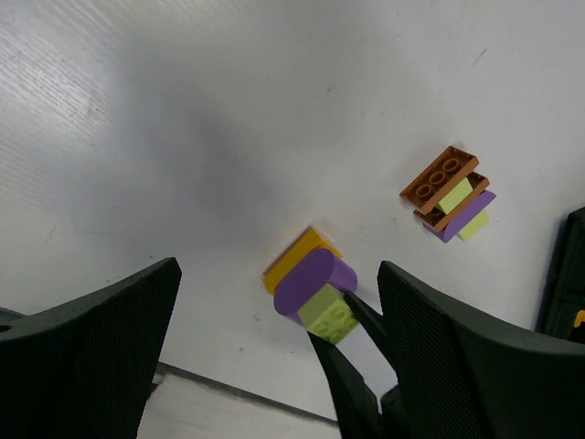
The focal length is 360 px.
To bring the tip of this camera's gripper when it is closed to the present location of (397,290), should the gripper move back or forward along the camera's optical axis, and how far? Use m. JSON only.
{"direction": "back", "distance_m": 0.028}

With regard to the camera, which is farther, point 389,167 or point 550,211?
point 550,211

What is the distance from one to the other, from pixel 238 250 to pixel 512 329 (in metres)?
0.24

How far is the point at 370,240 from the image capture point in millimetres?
344

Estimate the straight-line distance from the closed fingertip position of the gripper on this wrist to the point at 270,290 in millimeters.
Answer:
167

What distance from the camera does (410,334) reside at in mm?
106

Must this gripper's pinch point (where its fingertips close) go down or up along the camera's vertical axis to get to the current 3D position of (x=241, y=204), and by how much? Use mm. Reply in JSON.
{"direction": "up", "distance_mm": 31}

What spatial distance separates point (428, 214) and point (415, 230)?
1.10 inches

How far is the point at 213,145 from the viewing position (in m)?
0.25

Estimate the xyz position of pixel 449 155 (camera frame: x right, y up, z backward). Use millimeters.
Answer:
(143, 61, -323)

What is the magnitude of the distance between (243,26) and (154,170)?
0.11 metres

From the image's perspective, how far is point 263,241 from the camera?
304mm

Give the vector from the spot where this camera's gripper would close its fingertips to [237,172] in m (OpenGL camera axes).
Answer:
(-0.034, 0.054, -0.118)

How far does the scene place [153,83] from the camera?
220mm

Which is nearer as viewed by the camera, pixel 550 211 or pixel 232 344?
pixel 232 344

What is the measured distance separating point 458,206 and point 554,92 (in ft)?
0.49

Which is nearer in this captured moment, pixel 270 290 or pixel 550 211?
pixel 270 290

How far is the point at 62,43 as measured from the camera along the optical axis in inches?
7.72

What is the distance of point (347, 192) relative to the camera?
0.31 metres

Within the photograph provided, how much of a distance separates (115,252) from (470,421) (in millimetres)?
254

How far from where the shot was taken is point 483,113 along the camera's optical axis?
1.044 ft

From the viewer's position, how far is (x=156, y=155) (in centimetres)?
24.1

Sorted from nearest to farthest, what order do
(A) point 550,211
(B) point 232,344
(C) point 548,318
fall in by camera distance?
(B) point 232,344, (A) point 550,211, (C) point 548,318

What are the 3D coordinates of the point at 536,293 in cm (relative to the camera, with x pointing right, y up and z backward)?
(34.6, -10.1, -50.0)

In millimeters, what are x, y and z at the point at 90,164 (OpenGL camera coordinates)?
(-130, 37, -230)

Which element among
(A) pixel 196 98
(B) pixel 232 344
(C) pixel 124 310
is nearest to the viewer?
(C) pixel 124 310

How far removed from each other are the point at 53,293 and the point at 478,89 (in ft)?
1.24
